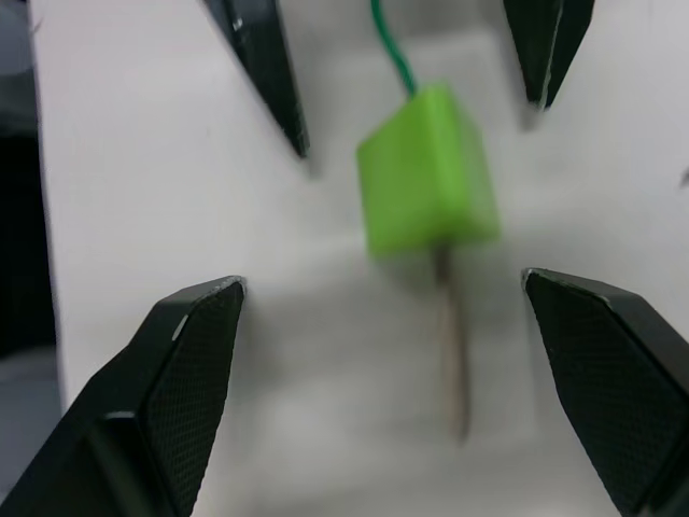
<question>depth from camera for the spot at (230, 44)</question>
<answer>8.6 cm.</answer>
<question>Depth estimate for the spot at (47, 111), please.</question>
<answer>11.7 cm.</answer>
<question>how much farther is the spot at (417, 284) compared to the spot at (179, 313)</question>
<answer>3.2 cm.</answer>
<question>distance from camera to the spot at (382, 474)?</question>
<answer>9.7 cm.</answer>
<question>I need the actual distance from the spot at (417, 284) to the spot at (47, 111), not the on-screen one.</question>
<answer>11.3 cm.</answer>
